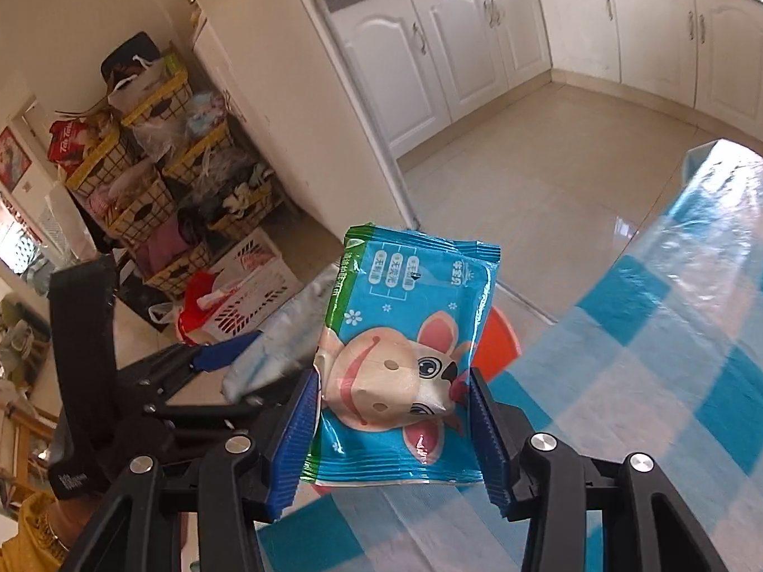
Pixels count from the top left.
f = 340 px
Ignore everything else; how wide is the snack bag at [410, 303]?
Probably around 0.05 m.
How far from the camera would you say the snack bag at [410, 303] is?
It's roughly 0.13 m from the lens.
